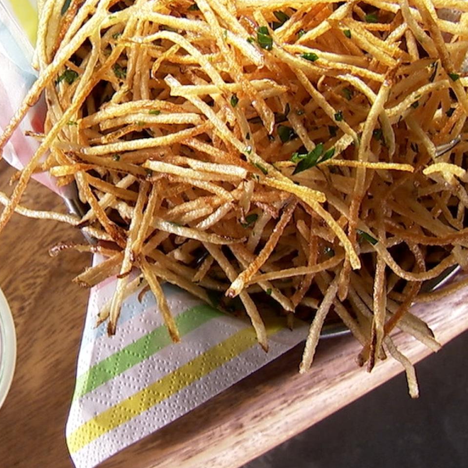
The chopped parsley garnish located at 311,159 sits 33.5 centimeters from the camera.
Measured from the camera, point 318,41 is 35.7 centimeters away.
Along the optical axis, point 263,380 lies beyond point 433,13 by 9.2 centimeters.
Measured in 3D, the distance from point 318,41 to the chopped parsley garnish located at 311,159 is 4.2 centimeters.
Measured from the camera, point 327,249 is 36.2 centimeters away.
